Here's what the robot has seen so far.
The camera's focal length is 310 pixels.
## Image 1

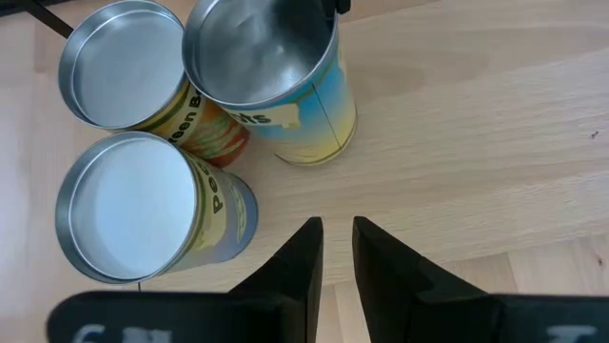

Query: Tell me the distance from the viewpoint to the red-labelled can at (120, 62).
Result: About 152 millimetres
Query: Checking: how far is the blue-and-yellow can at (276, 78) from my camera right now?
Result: About 134 millimetres
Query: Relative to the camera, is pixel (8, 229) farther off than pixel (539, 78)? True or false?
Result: True
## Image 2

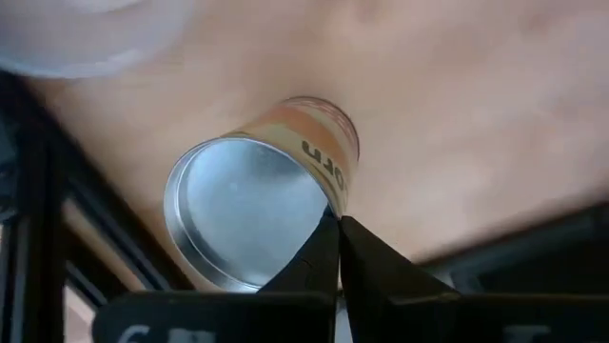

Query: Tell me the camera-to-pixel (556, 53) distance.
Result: About 196 millimetres
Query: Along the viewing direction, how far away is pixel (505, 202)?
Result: About 247 millimetres
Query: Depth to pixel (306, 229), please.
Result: About 128 millimetres
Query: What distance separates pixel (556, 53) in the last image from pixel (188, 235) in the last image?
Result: About 244 millimetres
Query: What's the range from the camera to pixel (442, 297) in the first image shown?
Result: About 55 millimetres
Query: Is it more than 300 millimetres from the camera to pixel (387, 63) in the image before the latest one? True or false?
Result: False
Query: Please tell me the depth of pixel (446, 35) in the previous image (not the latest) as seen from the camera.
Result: About 237 millimetres
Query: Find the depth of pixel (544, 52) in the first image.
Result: About 227 millimetres
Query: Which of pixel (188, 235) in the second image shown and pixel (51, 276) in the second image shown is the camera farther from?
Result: Pixel (51, 276) in the second image shown
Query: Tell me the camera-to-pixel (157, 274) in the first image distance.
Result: About 133 millimetres
